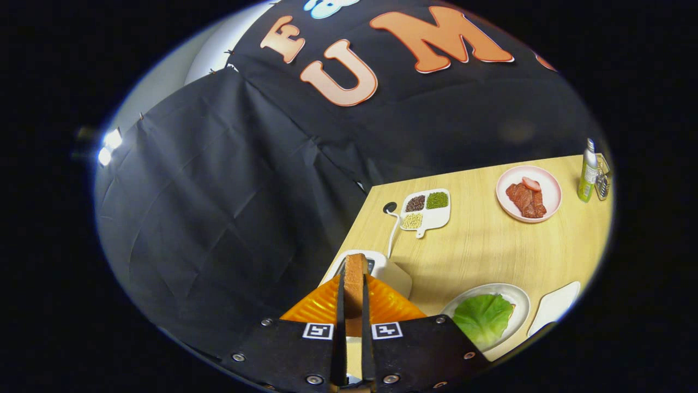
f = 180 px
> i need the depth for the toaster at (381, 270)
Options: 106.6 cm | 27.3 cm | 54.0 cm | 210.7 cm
27.3 cm
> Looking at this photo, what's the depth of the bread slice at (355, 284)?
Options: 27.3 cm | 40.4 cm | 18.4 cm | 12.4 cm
12.4 cm
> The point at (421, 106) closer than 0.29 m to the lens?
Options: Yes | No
No
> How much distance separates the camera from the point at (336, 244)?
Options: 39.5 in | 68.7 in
39.5 in
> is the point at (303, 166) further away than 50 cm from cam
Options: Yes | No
Yes
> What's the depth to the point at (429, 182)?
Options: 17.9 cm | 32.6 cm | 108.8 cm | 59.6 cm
59.6 cm
